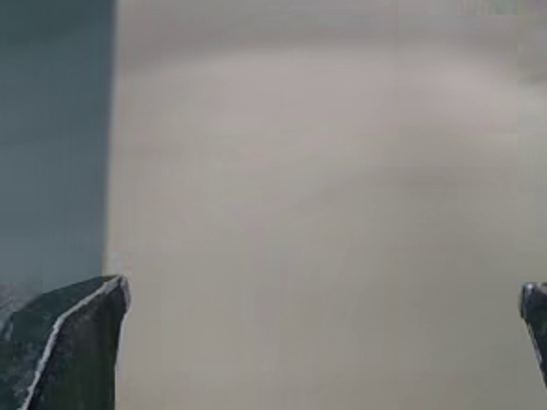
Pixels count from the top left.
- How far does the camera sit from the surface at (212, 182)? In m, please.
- ~0.284 m
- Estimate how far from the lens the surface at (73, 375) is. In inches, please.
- ~3.0 in
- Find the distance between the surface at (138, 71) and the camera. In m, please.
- ~0.333 m
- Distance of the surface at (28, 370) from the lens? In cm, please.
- ~6.8 cm
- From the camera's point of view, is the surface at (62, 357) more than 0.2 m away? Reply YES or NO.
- NO
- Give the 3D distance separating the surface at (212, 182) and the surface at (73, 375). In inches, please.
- ~8.3 in
